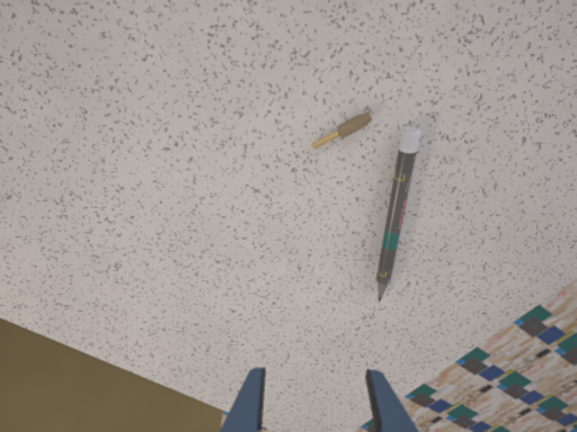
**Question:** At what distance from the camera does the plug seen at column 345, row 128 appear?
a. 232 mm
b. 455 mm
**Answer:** a

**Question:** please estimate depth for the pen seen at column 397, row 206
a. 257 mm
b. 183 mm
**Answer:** a

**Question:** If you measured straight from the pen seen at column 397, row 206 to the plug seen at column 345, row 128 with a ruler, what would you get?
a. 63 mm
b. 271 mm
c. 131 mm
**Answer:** a

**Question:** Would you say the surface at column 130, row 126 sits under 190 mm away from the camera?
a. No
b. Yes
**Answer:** a

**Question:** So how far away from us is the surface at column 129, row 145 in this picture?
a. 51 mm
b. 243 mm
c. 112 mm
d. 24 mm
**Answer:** b

